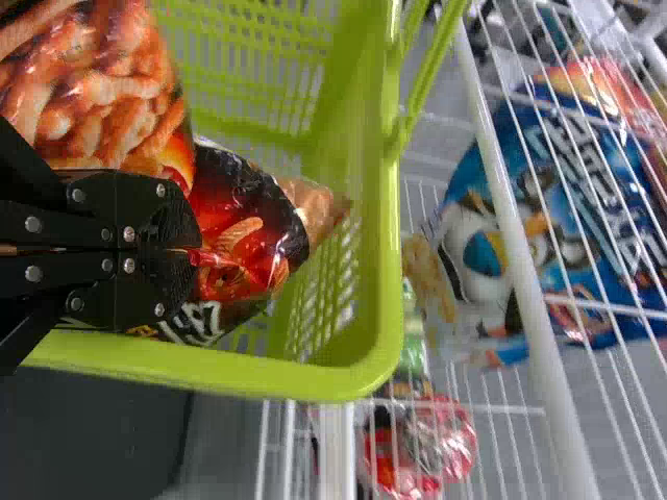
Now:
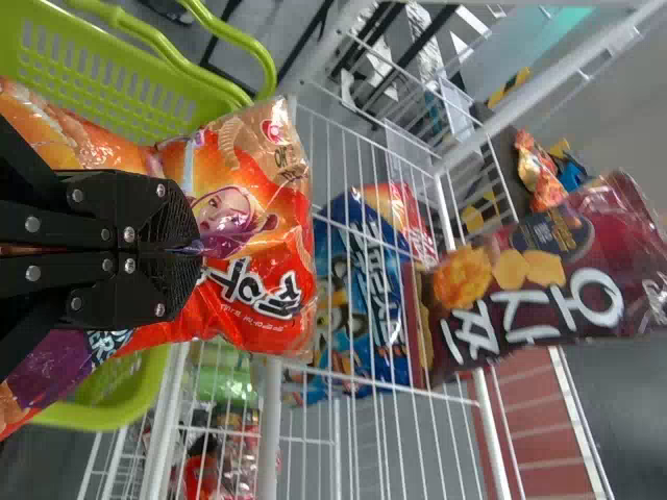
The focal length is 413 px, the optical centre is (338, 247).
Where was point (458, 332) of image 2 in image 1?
out of view
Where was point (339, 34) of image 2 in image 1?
out of view
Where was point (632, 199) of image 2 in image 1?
out of view
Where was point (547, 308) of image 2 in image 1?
out of view
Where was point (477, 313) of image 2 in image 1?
out of view
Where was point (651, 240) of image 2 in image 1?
out of view
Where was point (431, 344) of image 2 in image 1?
out of view
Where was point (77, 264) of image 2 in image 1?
on the gripper
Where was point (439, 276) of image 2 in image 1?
out of view
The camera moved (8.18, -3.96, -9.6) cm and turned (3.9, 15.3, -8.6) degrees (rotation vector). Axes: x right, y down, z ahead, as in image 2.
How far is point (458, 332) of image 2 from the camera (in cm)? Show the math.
In image 1: out of view, so can't triangulate
Depth by eye ~ 38.5 cm
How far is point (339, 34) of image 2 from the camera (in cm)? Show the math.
In image 1: out of view, so can't triangulate
Depth by eye ~ 44.3 cm
